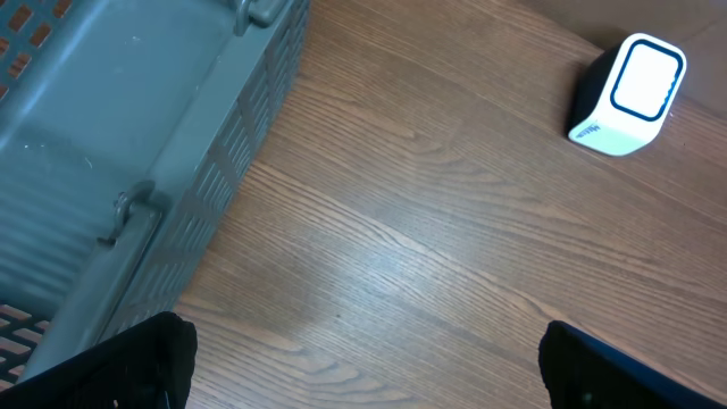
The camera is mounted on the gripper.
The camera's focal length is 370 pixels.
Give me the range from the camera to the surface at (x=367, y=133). approx. 45 cm
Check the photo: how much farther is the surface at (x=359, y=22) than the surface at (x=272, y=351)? approx. 8 cm
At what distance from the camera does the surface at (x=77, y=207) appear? approx. 37 cm
